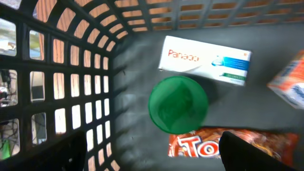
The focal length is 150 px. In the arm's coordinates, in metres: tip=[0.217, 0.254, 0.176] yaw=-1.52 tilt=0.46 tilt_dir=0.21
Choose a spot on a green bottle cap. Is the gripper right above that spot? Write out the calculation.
Green bottle cap: pixel (178, 104)
Where the gripper would land: (157, 117)
Error right in the image ~ 0.022 m
Error up in the image ~ 0.014 m
Image right, in the arm's axes = (cos(yaw), sin(yaw)) = (cos(-1.52), sin(-1.52)) = (0.051, -0.999)
Image up, in the arm's axes = (-sin(yaw), cos(yaw)) = (0.999, 0.051)
Move = error right * image right + error up * image up = 0.022 * (0.051, -0.999) + 0.014 * (0.999, 0.051) = (0.015, -0.021) m
Target = tip + move = (0.217, 0.254) + (0.015, -0.021) = (0.232, 0.233) m
Distance to move = sqrt(0.015**2 + (-0.021)**2) = 0.026 m
Lined up (within 0.02 m)? 0.026 >= 0.02, so no
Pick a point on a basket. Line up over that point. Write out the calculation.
Basket: pixel (71, 71)
Where the gripper would land: (157, 117)
Error right in the image ~ -0.092 m
Error up in the image ~ 0.048 m
Image right, in the arm's axes = (cos(yaw), sin(yaw)) = (cos(-1.52), sin(-1.52)) = (0.051, -0.999)
Image up, in the arm's axes = (-sin(yaw), cos(yaw)) = (0.999, 0.051)
Move = error right * image right + error up * image up = -0.092 * (0.051, -0.999) + 0.048 * (0.999, 0.051) = (0.043, 0.094) m
Target = tip + move = (0.217, 0.254) + (0.043, 0.094) = (0.260, 0.348) m
Distance to move = sqrt(0.043**2 + 0.094**2) = 0.103 m
Lined up to begin with (within 0.02 m)? 0.103 >= 0.02, so no
